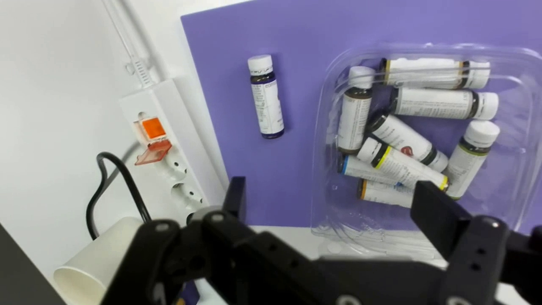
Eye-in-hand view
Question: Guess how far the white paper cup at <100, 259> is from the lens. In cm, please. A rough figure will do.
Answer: Around 39 cm.

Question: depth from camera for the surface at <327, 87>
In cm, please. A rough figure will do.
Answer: Around 29 cm.

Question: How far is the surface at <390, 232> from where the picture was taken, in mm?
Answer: Close to 356 mm.

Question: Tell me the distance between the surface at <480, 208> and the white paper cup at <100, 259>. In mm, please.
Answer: Best guess: 440 mm.

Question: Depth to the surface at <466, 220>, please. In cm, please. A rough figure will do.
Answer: The surface at <466, 220> sits about 12 cm away.

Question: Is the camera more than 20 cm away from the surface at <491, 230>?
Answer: no

